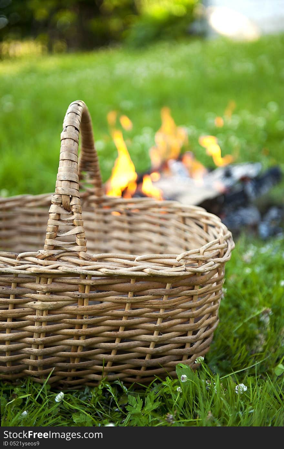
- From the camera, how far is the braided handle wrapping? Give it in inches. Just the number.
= 32.6
